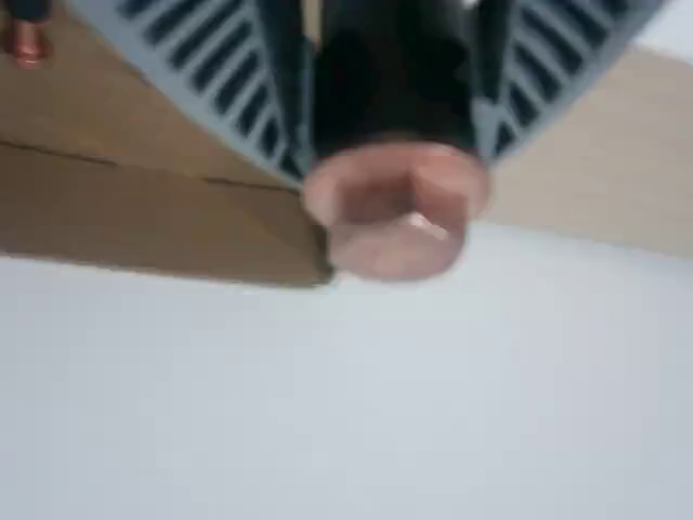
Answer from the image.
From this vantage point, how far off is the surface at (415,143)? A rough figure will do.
roughly 10 cm

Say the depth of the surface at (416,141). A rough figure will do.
roughly 10 cm

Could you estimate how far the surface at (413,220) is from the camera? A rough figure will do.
roughly 10 cm

